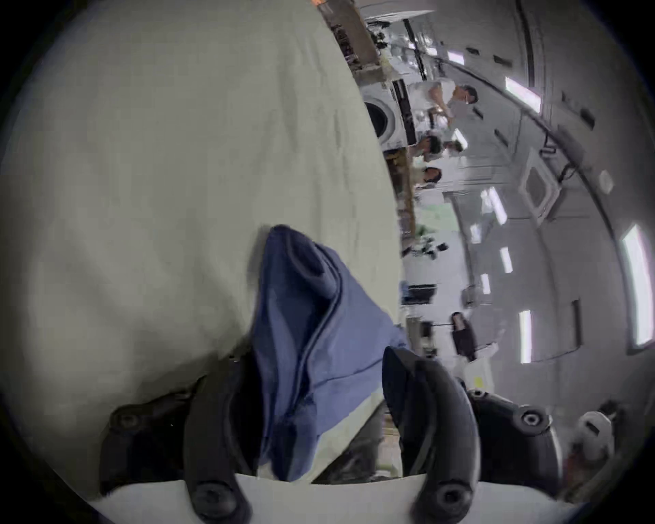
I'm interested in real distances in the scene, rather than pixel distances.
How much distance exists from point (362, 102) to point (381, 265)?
67.2cm

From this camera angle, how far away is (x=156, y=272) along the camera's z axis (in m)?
0.05

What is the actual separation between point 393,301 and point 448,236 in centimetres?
574.3

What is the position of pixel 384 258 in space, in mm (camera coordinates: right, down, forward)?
(166, -12, 550)

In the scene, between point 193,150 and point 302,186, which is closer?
point 193,150

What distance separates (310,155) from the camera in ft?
0.54

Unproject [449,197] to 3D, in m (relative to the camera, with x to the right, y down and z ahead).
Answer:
(4.108, -2.211, 5.517)

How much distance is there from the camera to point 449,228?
15.248 feet

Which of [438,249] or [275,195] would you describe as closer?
[275,195]

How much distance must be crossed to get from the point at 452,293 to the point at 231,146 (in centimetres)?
589.1

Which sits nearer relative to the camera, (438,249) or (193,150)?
(193,150)

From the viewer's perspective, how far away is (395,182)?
234.7cm

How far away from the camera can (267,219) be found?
4.56 inches

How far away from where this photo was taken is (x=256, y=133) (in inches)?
3.94

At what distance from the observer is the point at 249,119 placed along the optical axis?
0.305 feet

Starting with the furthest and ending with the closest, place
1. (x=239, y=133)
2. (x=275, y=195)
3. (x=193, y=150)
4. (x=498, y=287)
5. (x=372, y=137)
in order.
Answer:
(x=498, y=287)
(x=372, y=137)
(x=275, y=195)
(x=239, y=133)
(x=193, y=150)

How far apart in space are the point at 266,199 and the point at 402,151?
170.4cm

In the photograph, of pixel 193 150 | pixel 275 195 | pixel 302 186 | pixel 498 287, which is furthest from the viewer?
pixel 498 287

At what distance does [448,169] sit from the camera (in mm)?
5550

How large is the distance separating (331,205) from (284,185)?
0.08m

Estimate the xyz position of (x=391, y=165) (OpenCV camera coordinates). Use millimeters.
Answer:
(805, -1228, 2189)

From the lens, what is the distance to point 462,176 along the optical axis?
17.426ft

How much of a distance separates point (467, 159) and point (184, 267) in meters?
8.16
